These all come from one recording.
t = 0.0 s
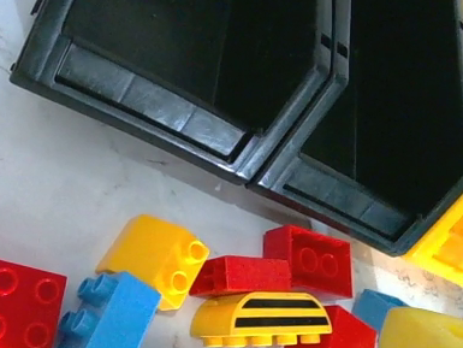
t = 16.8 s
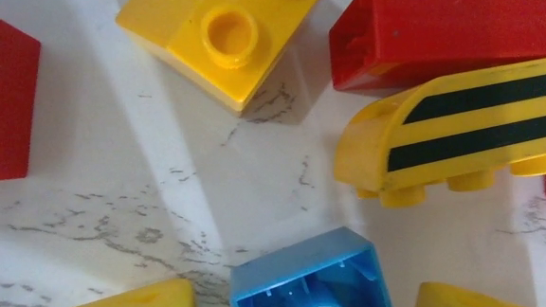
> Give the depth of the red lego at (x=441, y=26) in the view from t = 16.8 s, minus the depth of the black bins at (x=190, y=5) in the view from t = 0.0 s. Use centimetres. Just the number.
-21.7
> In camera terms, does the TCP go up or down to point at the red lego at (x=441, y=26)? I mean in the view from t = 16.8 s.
up
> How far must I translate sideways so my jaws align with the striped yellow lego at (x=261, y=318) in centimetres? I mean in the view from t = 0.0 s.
right by 4.1
